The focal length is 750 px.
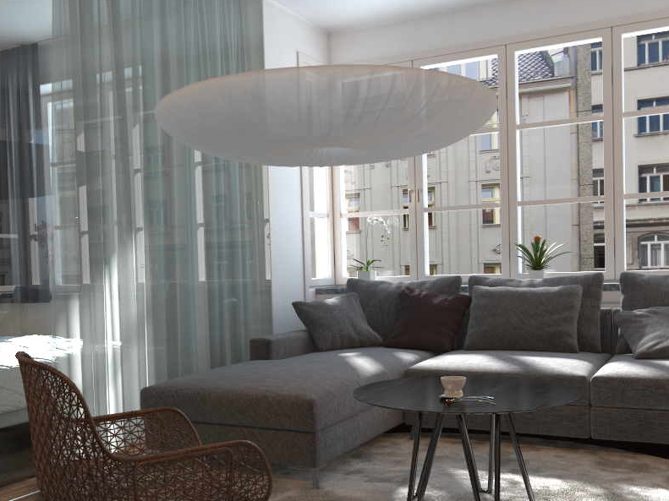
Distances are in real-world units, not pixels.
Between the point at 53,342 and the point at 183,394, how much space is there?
630 mm

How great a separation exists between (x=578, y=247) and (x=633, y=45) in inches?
605

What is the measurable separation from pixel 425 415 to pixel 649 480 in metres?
1.17

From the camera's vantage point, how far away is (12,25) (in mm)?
3257

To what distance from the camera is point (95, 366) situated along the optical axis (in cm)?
358

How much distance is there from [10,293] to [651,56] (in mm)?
60013

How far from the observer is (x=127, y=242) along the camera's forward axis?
12.5 ft

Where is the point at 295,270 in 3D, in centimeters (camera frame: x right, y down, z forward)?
(-28, 15, 536)

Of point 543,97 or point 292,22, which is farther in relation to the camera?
point 543,97

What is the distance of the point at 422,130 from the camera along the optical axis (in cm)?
296

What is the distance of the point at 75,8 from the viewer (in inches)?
141

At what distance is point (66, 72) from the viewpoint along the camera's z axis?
11.5 ft

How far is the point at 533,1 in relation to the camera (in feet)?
17.2

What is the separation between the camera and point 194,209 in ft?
14.2

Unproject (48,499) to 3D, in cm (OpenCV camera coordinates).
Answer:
(-90, 79, 230)

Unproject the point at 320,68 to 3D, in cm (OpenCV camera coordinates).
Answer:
(-5, -62, 259)

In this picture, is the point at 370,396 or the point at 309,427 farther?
the point at 309,427

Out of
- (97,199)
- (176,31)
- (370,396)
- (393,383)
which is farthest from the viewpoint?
(176,31)

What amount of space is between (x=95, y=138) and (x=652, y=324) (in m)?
3.04

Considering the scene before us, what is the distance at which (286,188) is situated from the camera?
529cm

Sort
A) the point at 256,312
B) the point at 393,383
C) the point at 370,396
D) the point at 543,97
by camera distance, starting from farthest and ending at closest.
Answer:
the point at 543,97, the point at 256,312, the point at 393,383, the point at 370,396

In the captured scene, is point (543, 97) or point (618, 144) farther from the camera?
point (543, 97)

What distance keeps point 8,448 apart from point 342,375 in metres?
1.53
